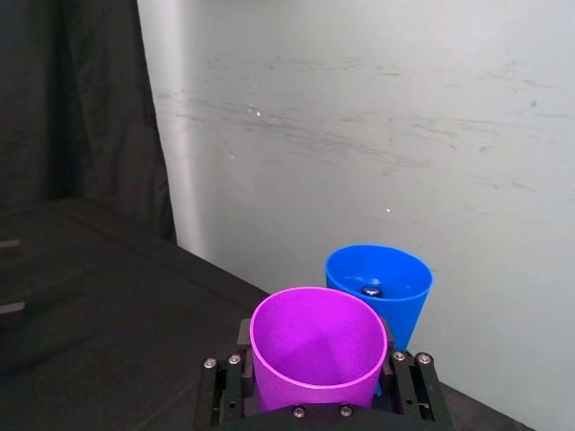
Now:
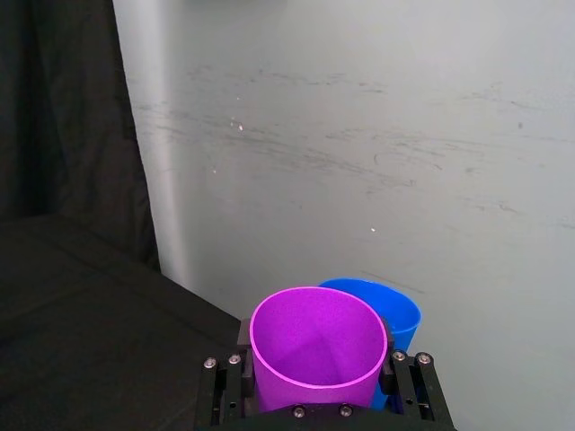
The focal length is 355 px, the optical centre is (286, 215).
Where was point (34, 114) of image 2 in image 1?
[62, 101]
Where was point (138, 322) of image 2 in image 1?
[168, 291]
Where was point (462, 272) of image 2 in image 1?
[475, 250]
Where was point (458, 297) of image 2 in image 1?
[471, 274]
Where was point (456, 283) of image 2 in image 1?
[470, 260]
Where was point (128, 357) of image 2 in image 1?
[162, 320]
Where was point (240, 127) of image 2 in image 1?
[258, 113]
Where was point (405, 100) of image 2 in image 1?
[421, 82]
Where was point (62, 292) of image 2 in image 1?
[95, 264]
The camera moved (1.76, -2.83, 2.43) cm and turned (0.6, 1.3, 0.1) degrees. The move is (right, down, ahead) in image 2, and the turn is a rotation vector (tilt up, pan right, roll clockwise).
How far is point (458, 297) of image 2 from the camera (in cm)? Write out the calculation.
Match in image 1: (471, 274)
Lens distortion: small
With the camera's turn undone = (471, 274) rotated by (-0.6, -1.3, -0.1) degrees = (461, 277)
Shift in y = 277 - 297 = -20 px
Pixels from centre = 277 - 215 = 62 px
Depth = (focal length · move down - pixels from centre · move ahead) / shift = (355 · (-2.83) - 62 · 2.43) / (-20) = (-1004.65 - 150.66) / (-20) = -1155.31 / (-20) = 57.8 cm
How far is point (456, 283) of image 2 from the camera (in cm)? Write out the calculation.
Match in image 1: (470, 260)
Lens distortion: small
With the camera's turn undone = (470, 260) rotated by (-0.6, -1.3, -0.1) degrees = (460, 263)
Shift in y = 263 - 283 = -20 px
Pixels from centre = 263 - 215 = 48 px
Depth = (focal length · move down - pixels from centre · move ahead) / shift = (355 · (-2.83) - 48 · 2.43) / (-20) = (-1004.65 - 116.64) / (-20) = -1121.29 / (-20) = 56.1 cm
